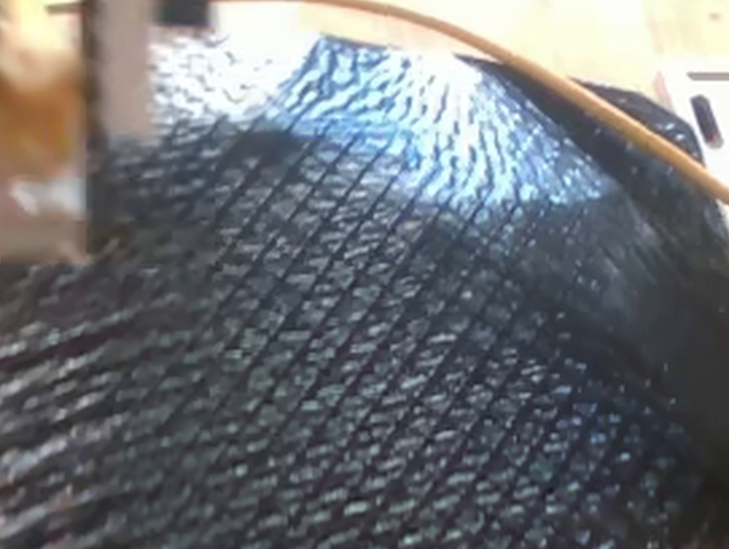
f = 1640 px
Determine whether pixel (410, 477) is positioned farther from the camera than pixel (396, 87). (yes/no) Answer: no
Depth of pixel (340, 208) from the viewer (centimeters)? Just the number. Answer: 49
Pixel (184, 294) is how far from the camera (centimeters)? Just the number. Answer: 46
